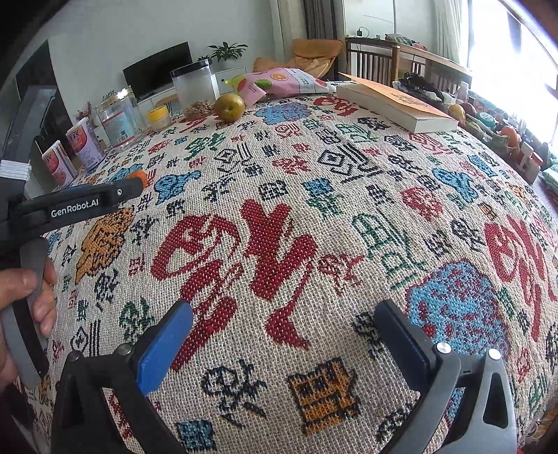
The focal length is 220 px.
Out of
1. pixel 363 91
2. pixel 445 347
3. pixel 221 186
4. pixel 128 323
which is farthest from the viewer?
pixel 363 91

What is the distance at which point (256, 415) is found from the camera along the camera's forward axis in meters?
0.081

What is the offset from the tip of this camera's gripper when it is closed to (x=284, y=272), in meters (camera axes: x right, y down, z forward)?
(0.001, -0.017, 0.001)

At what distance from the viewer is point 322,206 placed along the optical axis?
0.511ft

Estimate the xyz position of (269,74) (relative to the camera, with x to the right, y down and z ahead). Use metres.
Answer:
(-0.024, -0.318, 0.323)

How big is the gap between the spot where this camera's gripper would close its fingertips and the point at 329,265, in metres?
0.035

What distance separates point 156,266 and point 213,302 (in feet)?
0.202

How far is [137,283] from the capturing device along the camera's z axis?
13.5 centimetres

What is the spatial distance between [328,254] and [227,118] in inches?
10.75

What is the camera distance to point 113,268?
14.7 cm

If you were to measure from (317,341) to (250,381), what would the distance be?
4.1 centimetres

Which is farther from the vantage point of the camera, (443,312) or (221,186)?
(221,186)

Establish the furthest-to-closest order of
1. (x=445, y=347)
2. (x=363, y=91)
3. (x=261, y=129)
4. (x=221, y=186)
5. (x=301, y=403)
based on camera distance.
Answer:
(x=363, y=91)
(x=261, y=129)
(x=221, y=186)
(x=301, y=403)
(x=445, y=347)

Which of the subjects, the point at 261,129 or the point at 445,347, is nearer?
the point at 445,347

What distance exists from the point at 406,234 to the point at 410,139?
0.582 ft

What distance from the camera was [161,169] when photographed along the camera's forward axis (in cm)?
23.5

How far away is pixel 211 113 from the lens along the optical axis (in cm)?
34.9

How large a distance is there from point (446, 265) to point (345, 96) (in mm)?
360

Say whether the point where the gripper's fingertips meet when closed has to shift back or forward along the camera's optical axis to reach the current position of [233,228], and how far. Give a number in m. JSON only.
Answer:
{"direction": "forward", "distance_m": 0.028}

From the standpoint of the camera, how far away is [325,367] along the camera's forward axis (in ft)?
0.307

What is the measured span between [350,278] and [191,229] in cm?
12.4

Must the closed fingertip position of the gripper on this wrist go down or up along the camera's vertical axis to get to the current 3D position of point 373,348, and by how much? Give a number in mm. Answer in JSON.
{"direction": "down", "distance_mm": 20}

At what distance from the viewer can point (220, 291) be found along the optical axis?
0.127 m

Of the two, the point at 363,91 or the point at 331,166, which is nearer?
the point at 331,166

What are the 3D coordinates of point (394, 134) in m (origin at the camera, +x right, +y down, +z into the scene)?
(0.151, -0.141, 0.233)

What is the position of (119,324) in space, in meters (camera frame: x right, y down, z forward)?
(-0.119, 0.061, 0.114)

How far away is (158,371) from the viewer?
6.5cm
